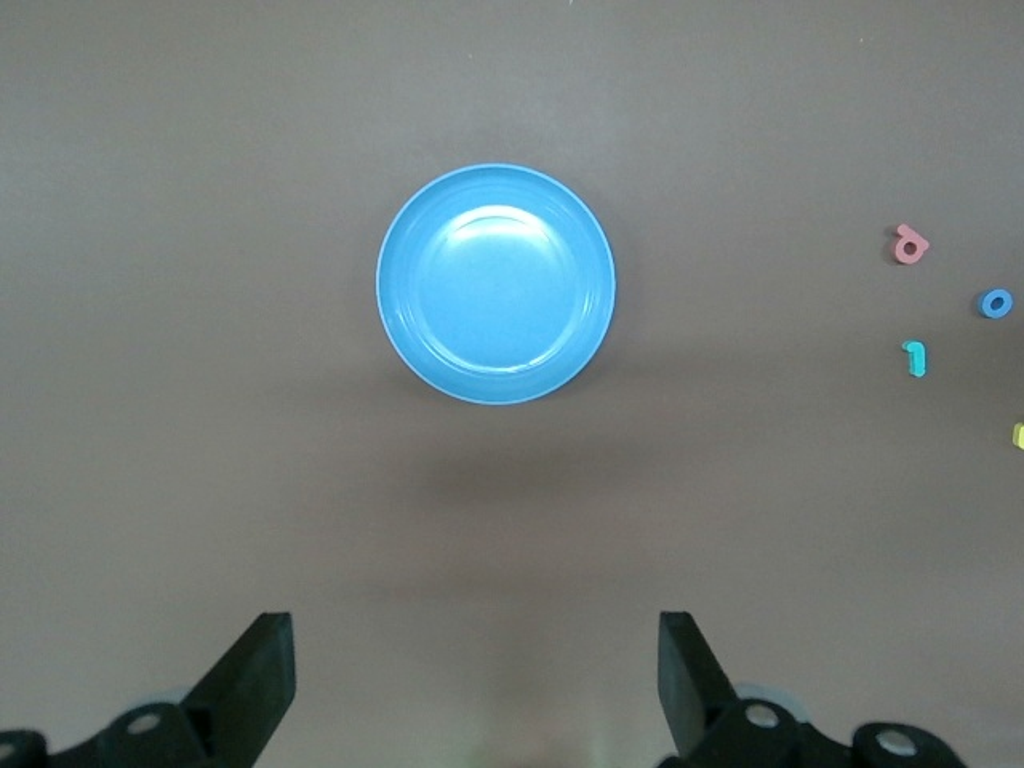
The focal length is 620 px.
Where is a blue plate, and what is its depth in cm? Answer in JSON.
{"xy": [496, 271], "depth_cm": 52.1}
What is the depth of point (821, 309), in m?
0.535
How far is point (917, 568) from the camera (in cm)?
59.1
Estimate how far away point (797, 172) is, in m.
0.509
